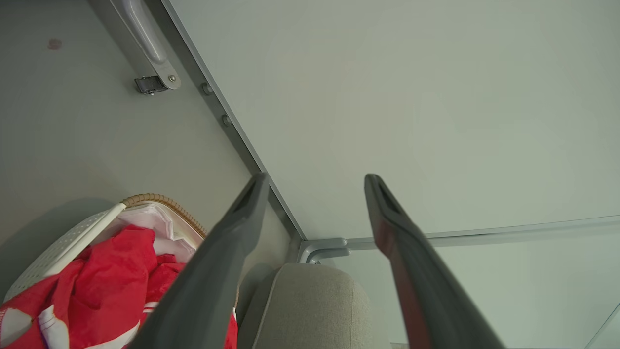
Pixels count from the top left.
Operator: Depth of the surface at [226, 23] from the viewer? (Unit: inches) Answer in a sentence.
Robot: Measured from the camera, the surface at [226, 23] is 20.3 inches away.
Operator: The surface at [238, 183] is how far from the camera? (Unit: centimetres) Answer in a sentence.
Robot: Along the camera's viewing axis, the surface at [238, 183] is 75.9 centimetres out.
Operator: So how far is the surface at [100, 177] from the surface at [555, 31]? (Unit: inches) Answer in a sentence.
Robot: distance from the surface at [100, 177] to the surface at [555, 31] is roughly 33.7 inches
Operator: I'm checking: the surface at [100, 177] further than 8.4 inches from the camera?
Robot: Yes
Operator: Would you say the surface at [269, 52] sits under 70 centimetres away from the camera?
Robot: Yes
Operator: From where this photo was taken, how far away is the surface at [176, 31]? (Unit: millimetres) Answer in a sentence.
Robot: From the viewpoint of this photo, the surface at [176, 31] is 588 millimetres away.
